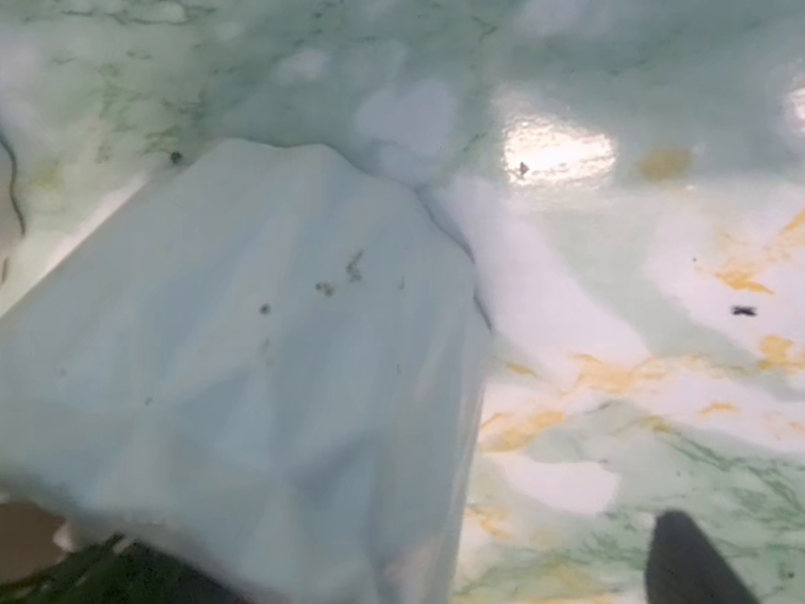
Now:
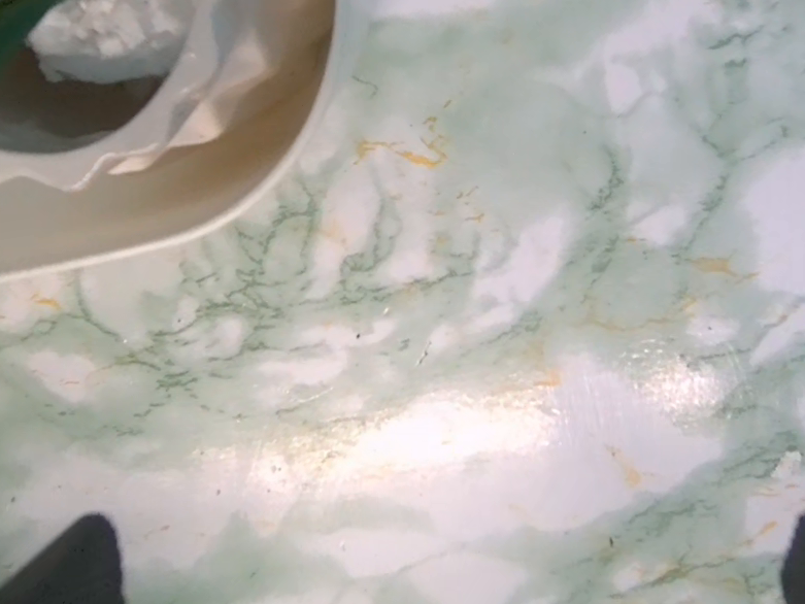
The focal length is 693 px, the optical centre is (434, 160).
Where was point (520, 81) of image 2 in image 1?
out of view
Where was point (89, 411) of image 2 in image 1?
out of view
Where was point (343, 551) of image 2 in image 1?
out of view
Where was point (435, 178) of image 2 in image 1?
out of view
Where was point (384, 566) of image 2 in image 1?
out of view
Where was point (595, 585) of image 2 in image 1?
out of view
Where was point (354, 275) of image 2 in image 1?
out of view
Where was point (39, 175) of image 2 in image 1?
out of view
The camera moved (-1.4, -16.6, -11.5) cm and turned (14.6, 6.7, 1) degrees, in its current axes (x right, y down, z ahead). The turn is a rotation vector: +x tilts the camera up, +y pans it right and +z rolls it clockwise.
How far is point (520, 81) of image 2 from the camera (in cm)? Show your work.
Same point in image 1: out of view, so can't triangulate
Estimated depth ~ 20.7 cm
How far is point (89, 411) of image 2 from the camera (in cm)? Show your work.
Same point in image 1: out of view, so can't triangulate
Estimated depth ~ 23.4 cm
